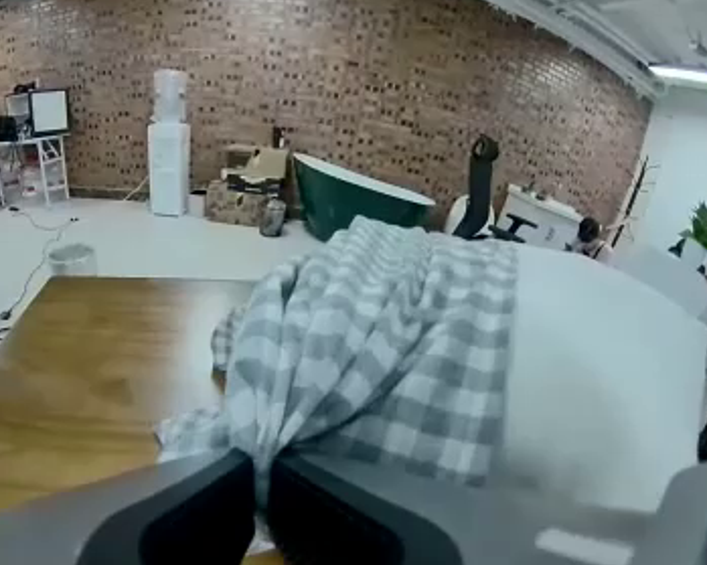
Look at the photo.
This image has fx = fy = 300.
Between pixel (x=493, y=79) and pixel (x=77, y=201), the one that comes first in depth is pixel (x=77, y=201).
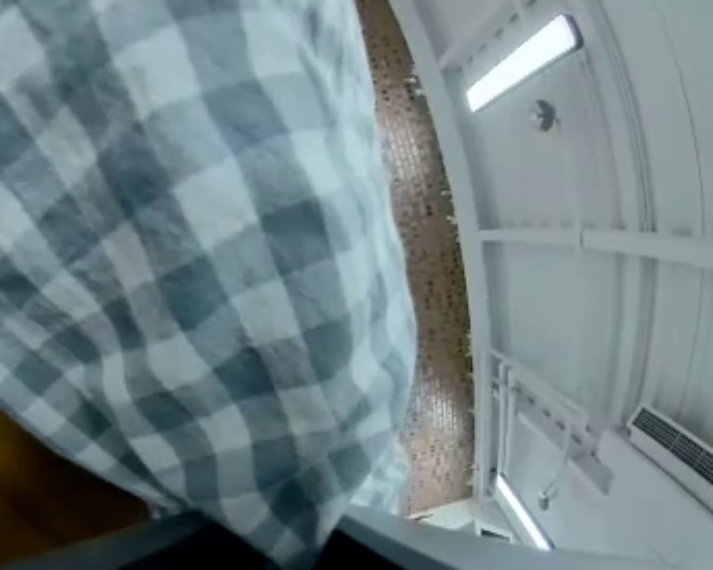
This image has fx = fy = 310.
Between pixel (x=467, y=452) and pixel (x=434, y=166), the one that comes first in depth is pixel (x=434, y=166).
